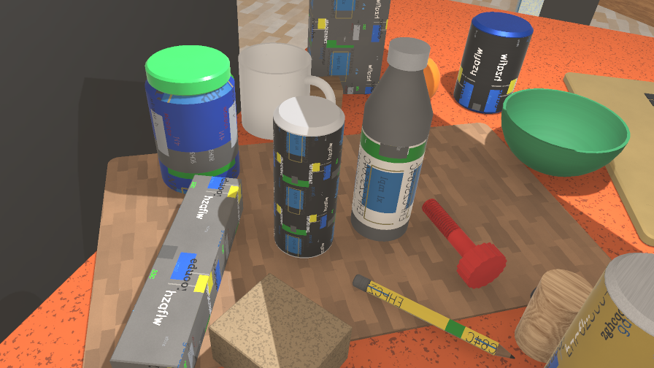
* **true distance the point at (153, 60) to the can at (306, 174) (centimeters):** 17.8
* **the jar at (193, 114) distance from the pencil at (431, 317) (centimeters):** 25.5
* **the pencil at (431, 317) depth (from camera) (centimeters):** 37.9
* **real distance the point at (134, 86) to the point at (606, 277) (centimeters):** 84.3
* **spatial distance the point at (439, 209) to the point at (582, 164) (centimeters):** 16.5
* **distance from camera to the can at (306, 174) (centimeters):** 36.7
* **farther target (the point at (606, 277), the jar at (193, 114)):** jar at (193, 114)
